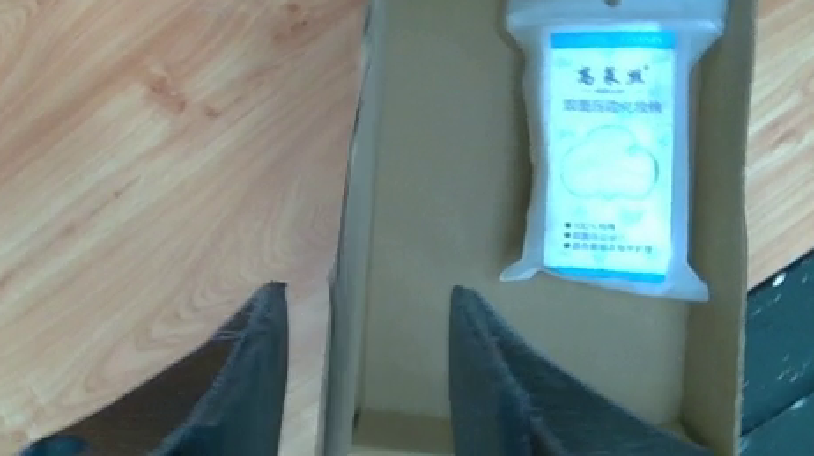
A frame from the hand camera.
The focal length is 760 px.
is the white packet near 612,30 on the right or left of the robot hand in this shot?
right
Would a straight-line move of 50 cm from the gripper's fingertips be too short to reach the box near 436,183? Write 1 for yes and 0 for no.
0
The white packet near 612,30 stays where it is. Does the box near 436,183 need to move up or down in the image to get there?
up
